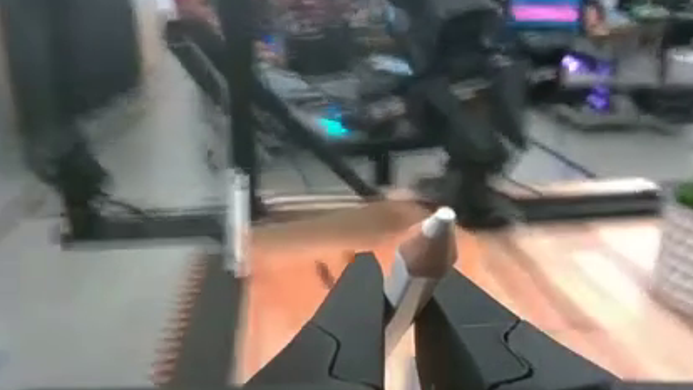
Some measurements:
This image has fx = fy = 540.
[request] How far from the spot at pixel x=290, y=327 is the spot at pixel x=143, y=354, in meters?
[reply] approx 1.56 m
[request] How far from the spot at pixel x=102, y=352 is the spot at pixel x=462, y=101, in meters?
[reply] approx 1.91 m
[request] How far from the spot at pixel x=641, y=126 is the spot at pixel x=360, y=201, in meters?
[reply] approx 4.45 m
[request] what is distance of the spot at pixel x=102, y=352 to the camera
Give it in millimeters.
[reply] 1962 mm.
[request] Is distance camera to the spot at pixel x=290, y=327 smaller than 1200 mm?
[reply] yes
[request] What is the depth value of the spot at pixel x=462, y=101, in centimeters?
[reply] It's roughly 45 cm from the lens.
